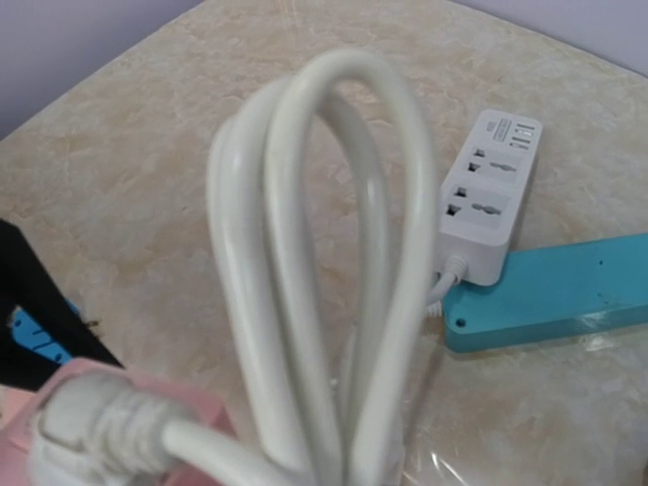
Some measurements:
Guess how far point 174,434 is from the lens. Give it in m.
Point 174,434 sits about 0.084m away.
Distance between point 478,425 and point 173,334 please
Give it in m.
roughly 0.208m
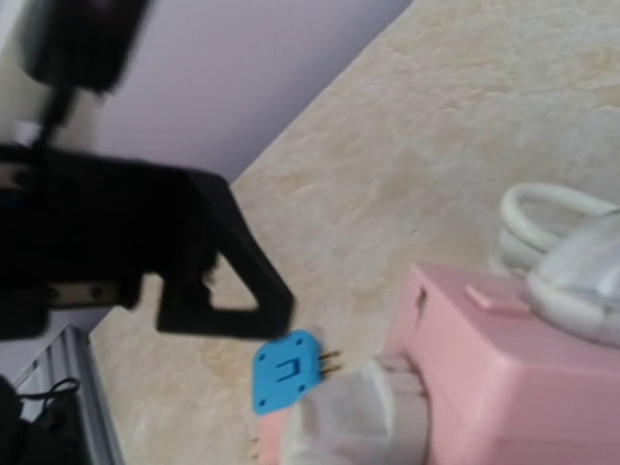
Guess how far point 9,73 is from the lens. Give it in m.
Point 9,73 sits about 0.175m away.
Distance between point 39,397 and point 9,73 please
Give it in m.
roughly 0.460m
